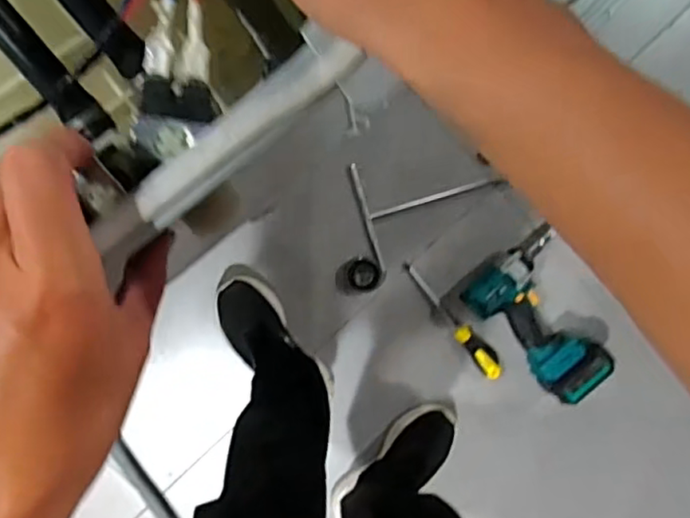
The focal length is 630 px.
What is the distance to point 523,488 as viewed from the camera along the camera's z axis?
1238 mm

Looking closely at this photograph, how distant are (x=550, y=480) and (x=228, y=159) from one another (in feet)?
3.852

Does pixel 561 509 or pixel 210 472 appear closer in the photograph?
pixel 210 472

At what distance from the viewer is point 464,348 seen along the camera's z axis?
108.4 cm

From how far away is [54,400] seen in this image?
7.51 inches

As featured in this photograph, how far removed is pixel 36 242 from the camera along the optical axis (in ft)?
0.605

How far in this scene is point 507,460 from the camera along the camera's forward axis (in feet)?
4.090

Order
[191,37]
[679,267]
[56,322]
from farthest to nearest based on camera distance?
[191,37]
[56,322]
[679,267]

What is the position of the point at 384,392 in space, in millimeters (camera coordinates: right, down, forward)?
(66, 228, 1095)

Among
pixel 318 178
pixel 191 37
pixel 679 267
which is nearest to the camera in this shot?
pixel 679 267

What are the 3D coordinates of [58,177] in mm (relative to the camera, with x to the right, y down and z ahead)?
(-87, -25, 186)

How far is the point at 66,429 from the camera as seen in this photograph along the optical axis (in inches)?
7.63

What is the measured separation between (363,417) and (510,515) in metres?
0.395

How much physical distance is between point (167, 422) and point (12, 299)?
0.942m

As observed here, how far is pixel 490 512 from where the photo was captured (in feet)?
4.123

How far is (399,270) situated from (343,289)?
9.7 centimetres

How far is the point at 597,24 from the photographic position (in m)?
1.037

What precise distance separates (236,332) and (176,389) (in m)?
0.170

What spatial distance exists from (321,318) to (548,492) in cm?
56.1

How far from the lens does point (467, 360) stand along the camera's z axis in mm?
1085

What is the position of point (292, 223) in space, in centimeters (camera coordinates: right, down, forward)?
(-8.7, -5.8, 102.1)

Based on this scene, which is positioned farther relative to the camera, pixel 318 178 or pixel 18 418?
pixel 318 178

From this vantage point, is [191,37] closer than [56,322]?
No
